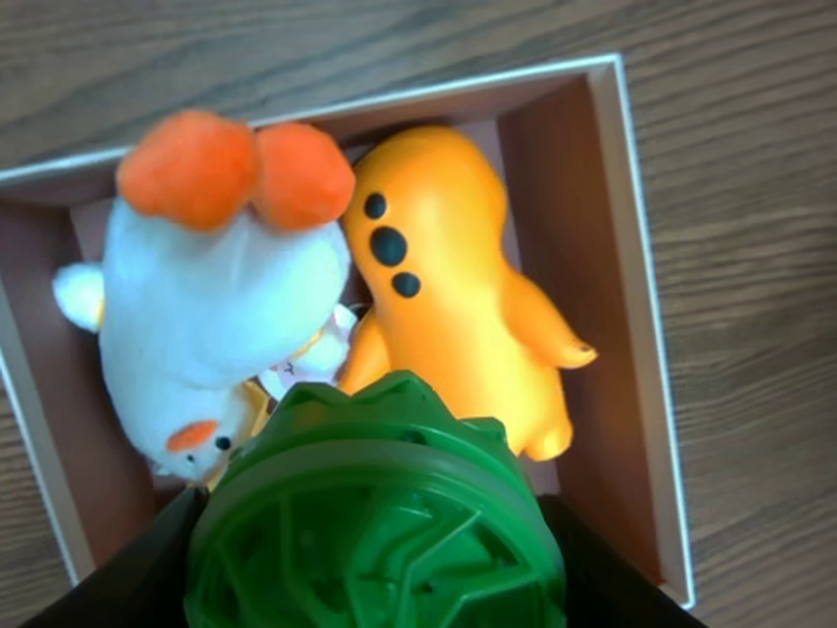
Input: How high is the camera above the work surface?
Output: 0.250m
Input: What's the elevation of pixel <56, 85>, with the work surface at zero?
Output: 0.000m
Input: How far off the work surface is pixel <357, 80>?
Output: 0.000m
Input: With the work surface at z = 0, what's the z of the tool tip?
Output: 0.162m
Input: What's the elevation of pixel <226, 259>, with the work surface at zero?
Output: 0.078m
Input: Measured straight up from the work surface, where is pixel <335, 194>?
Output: 0.096m
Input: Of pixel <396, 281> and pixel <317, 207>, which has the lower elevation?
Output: pixel <396, 281>
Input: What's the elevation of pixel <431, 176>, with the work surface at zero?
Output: 0.063m
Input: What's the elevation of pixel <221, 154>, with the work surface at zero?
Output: 0.119m
